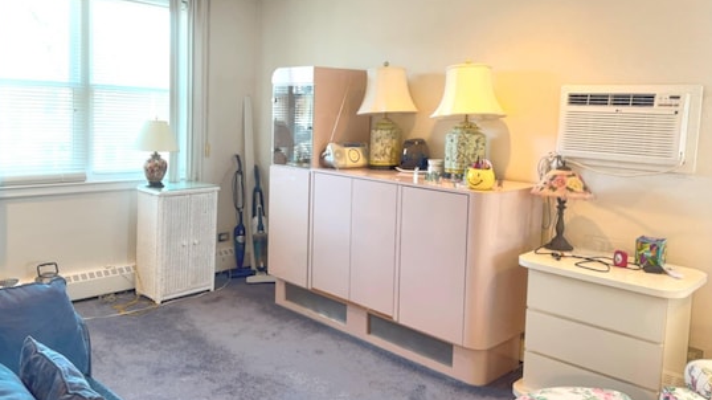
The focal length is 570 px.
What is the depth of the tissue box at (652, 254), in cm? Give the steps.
Endpoints: (650, 236), (650, 272)
Real span ≈ 17.0 cm
Apparent span = 272 - 236 = 36 px
Distance from the camera = focal length × real span / apparent span = 570 × 17.0 / 36 = 269.2 cm
